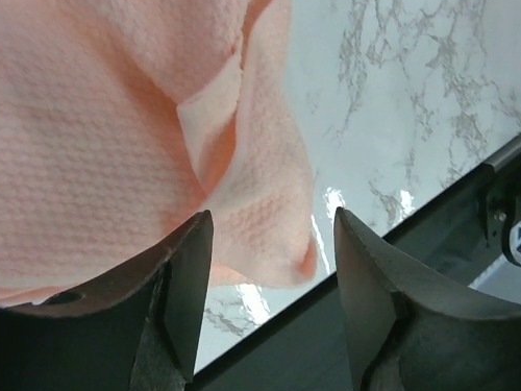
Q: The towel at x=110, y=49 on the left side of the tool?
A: yep
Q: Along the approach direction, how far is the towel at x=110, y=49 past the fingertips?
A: 0.063 m
